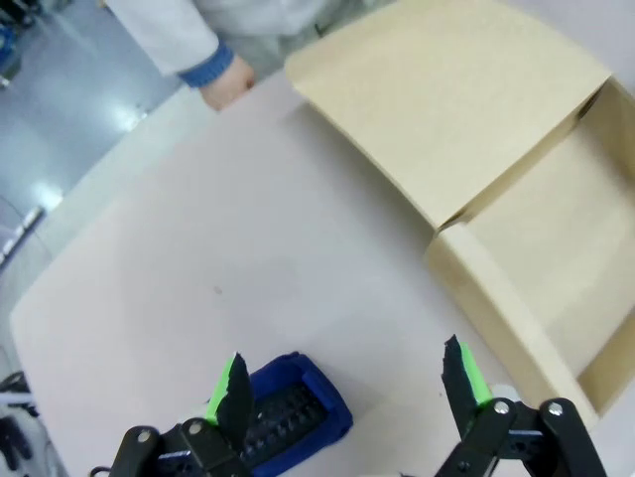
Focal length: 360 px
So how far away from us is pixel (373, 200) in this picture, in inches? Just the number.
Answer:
12.7
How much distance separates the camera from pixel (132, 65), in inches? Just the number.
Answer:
61.7
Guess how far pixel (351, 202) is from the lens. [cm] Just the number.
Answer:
32.4
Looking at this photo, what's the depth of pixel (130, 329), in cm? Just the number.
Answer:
32.5
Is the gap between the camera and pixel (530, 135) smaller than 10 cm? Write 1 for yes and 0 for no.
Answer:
0
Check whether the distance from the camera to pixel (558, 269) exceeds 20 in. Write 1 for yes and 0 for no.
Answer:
0
